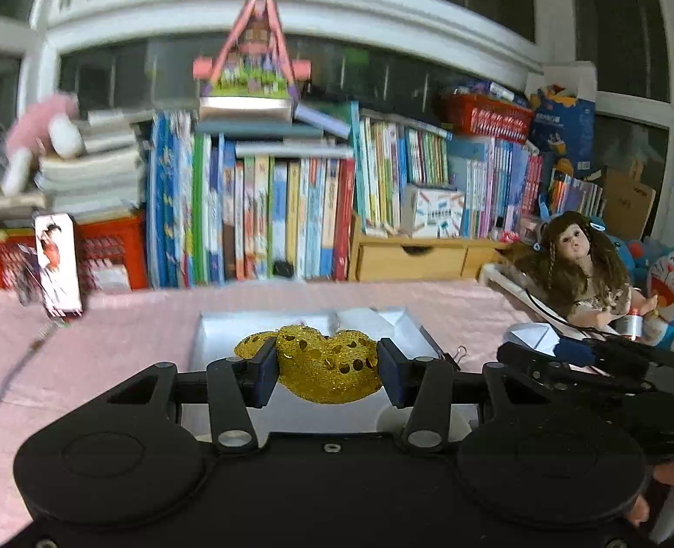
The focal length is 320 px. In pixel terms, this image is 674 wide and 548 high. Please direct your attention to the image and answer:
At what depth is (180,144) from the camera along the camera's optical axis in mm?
427

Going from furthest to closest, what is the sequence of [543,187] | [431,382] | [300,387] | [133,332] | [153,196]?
[543,187]
[153,196]
[133,332]
[300,387]
[431,382]

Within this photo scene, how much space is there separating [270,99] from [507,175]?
0.538 m

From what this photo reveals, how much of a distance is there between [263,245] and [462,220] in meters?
0.407

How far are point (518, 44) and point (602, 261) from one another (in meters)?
0.621

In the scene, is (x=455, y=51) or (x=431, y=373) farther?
(x=455, y=51)

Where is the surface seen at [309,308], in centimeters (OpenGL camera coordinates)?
(-4.3, -5.4, -51.1)

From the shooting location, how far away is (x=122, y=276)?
1.486 feet

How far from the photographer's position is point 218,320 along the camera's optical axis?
41.1 cm

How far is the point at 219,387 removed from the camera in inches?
3.16

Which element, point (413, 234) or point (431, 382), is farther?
point (413, 234)

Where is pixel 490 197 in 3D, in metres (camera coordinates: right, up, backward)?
(0.337, 0.165, -0.643)

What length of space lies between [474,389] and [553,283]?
538mm

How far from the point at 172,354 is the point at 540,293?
604 millimetres

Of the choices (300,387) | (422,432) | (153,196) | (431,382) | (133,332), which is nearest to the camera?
(422,432)

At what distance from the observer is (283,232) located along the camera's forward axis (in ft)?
1.943

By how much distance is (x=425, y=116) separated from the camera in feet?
1.990

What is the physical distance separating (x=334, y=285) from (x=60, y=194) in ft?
1.665

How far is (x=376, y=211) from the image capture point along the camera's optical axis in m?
0.636

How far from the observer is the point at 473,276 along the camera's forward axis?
679 millimetres

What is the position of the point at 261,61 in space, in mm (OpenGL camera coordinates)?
(-135, 383, -484)

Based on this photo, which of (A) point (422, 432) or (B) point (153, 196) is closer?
(A) point (422, 432)

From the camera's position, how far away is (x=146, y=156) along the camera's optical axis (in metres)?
0.407
